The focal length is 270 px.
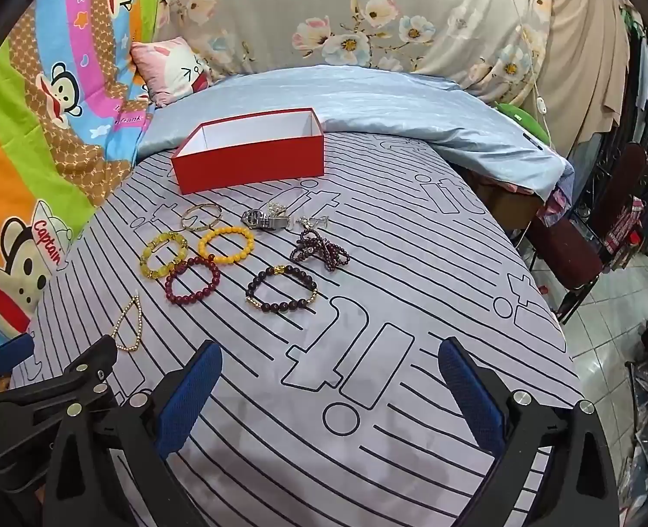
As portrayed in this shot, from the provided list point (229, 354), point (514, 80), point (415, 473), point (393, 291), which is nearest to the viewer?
point (415, 473)

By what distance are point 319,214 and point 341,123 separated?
300mm

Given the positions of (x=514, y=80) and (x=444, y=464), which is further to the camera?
(x=514, y=80)

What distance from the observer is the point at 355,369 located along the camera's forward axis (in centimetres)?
19.2

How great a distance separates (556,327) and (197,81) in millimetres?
1385

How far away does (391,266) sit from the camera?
263 mm

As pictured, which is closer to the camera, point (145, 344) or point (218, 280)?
point (145, 344)

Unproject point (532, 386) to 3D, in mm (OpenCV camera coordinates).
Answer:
(184, 108, 164)

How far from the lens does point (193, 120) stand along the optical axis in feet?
1.842

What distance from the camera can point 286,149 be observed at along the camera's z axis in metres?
0.347

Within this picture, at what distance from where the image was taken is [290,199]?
34.5cm

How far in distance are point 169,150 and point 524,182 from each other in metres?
0.856

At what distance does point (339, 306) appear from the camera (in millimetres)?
233

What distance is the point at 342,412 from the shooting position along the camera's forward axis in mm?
168

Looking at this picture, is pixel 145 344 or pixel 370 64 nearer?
pixel 145 344

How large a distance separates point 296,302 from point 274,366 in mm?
61

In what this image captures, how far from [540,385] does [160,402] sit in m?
0.273

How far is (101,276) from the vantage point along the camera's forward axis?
0.257 metres

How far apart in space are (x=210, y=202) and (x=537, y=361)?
1.431ft

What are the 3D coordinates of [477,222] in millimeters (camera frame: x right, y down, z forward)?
(204, -55, 312)

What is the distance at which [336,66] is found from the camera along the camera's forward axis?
1.009 meters

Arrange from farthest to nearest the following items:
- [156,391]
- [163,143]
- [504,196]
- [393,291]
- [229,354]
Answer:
[504,196] > [163,143] > [393,291] > [229,354] > [156,391]

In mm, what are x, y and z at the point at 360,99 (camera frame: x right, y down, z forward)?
(102, -465, 654)
